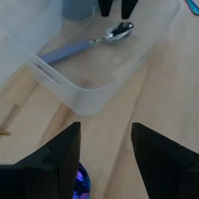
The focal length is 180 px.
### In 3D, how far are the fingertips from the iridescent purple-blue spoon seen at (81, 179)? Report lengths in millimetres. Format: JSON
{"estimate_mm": 97}

